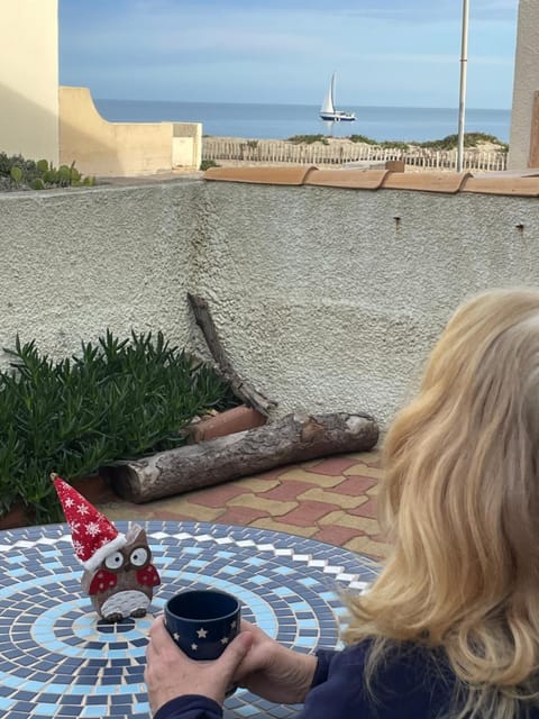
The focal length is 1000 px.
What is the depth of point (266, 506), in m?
4.238
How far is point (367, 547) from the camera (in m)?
3.781
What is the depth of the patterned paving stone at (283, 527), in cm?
396.5
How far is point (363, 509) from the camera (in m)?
4.168
